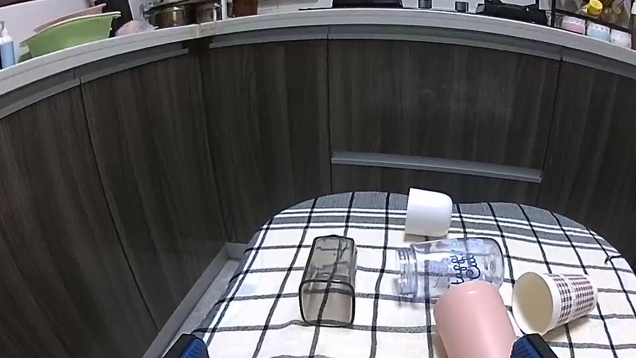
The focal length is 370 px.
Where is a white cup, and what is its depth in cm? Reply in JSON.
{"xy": [426, 213], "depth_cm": 51.6}
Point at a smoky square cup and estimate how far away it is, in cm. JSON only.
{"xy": [327, 285], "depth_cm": 37.2}
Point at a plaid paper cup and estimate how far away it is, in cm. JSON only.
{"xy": [555, 299], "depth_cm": 34.5}
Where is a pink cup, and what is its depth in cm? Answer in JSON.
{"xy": [475, 348], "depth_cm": 30.2}
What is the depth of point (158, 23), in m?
1.15
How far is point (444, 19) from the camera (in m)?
0.74
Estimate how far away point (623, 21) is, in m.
0.89
